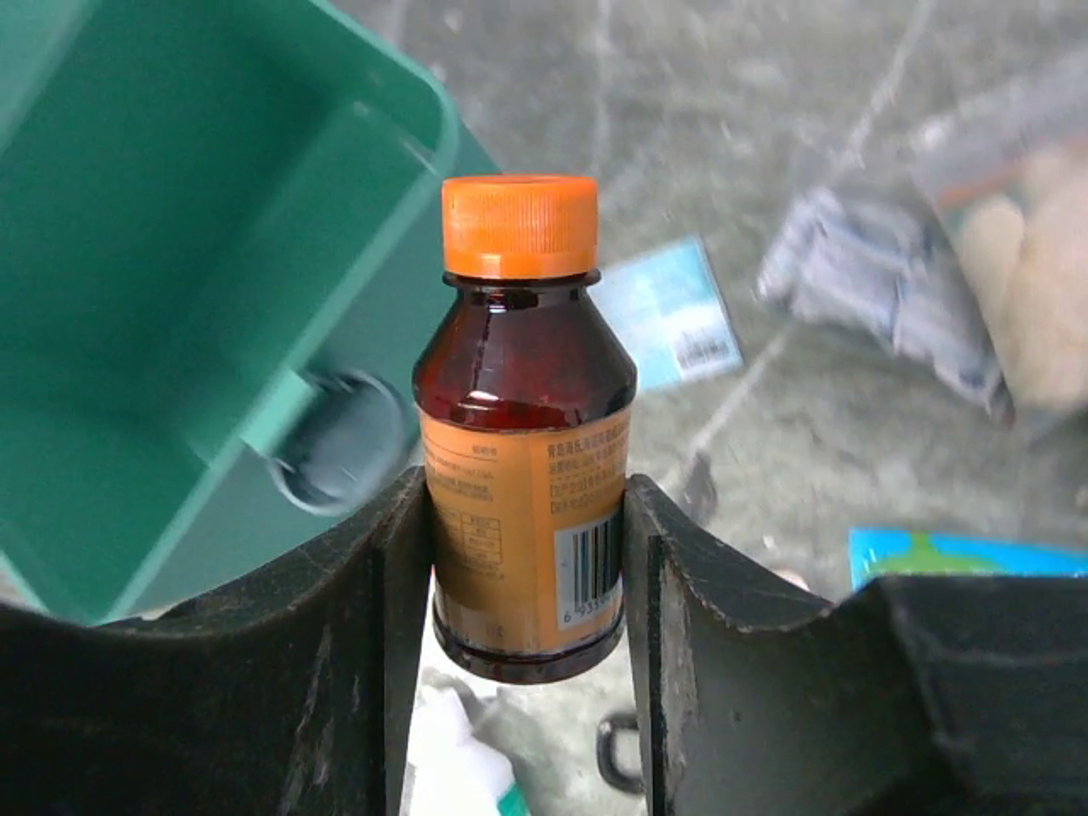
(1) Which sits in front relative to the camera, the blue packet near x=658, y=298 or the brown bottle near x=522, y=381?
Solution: the brown bottle
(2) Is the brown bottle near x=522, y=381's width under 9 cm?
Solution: yes
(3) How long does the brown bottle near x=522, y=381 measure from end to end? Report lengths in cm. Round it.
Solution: roughly 9 cm
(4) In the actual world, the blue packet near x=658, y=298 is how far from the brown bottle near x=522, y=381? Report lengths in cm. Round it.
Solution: roughly 20 cm
